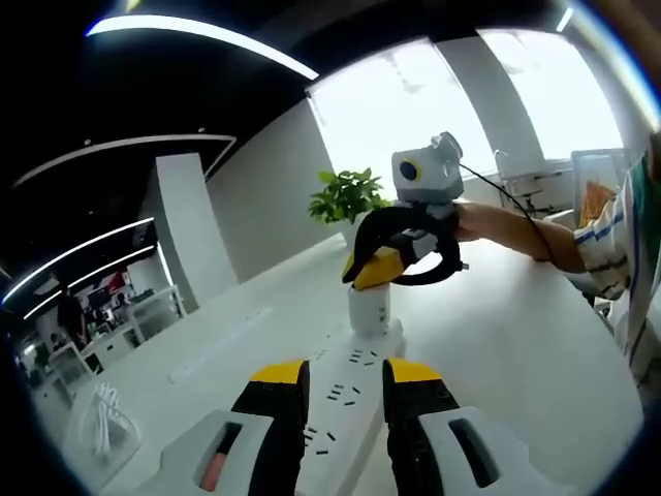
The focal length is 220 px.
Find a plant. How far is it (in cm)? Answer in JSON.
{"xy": [349, 193], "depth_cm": 91.3}
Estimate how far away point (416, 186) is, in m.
0.207
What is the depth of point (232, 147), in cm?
280.8
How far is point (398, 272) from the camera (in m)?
0.199
